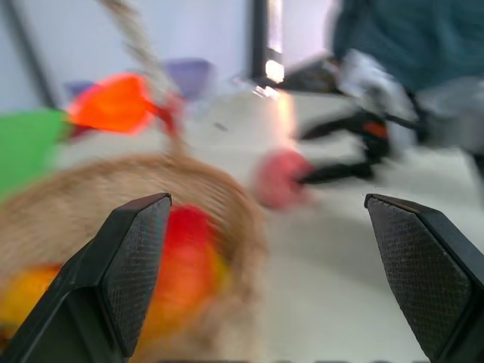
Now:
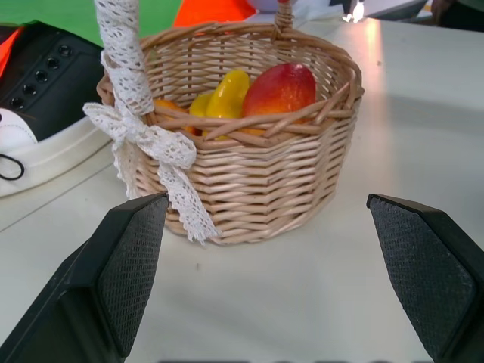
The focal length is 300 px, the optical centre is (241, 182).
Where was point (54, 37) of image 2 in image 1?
out of view
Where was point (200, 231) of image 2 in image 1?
out of view
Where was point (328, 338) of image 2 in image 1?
out of view
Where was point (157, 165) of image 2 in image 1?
out of view
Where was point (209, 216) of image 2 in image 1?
out of view
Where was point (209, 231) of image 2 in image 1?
out of view
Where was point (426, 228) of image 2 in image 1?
on the gripper
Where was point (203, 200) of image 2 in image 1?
out of view
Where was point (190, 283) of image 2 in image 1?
out of view
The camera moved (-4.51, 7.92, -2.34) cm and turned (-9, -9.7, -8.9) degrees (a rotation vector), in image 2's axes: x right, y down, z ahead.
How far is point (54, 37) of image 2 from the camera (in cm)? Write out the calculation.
Match in image 1: out of view, so can't triangulate
Depth by eye ≈ 28.7 cm
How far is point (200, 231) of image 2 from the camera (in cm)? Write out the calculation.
Match in image 1: out of view, so can't triangulate
Depth by eye ≈ 21.0 cm
